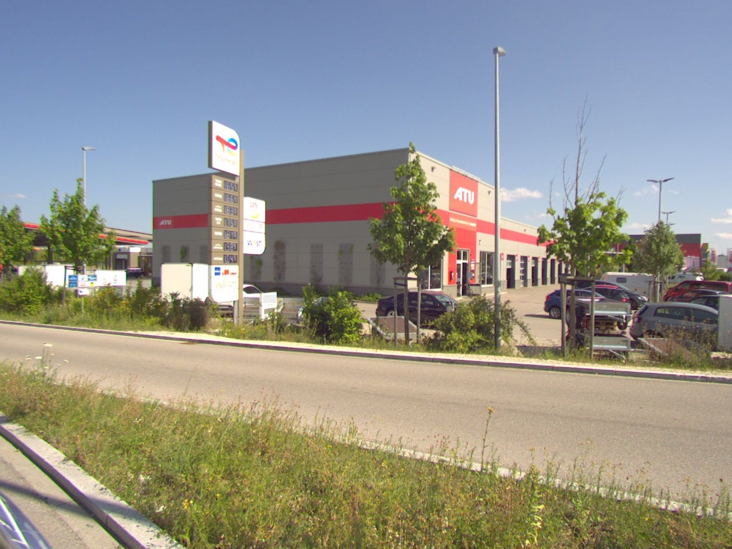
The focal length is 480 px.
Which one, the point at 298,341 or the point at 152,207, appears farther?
the point at 152,207

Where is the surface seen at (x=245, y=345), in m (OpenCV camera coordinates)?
(-2.77, 1.61, 11.19)

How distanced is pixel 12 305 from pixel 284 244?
16.2 meters

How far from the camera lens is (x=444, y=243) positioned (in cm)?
1228

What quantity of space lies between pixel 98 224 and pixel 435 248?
52.3 feet

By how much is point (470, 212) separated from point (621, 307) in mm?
23885

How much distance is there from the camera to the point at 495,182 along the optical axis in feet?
39.7

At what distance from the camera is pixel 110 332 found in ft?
47.7

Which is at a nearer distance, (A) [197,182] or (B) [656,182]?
(B) [656,182]

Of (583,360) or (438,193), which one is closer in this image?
(583,360)

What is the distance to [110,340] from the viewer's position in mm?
13271

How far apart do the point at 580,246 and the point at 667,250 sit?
18.8m

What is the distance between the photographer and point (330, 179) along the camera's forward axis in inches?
1232

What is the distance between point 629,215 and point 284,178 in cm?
2658

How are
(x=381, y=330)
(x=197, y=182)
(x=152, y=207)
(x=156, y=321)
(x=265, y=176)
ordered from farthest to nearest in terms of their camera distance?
1. (x=152, y=207)
2. (x=197, y=182)
3. (x=265, y=176)
4. (x=156, y=321)
5. (x=381, y=330)

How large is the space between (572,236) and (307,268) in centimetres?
2361

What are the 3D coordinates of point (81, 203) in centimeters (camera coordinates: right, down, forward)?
(-1186, -290, 2047)

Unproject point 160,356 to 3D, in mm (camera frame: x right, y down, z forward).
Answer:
(-4277, 1667, 10184)

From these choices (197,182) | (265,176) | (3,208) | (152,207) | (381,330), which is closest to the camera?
(381,330)

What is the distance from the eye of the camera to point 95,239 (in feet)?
68.1

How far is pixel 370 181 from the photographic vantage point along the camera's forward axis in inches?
1164

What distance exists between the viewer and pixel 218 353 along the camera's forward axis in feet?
34.2

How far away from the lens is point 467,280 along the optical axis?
36.6m
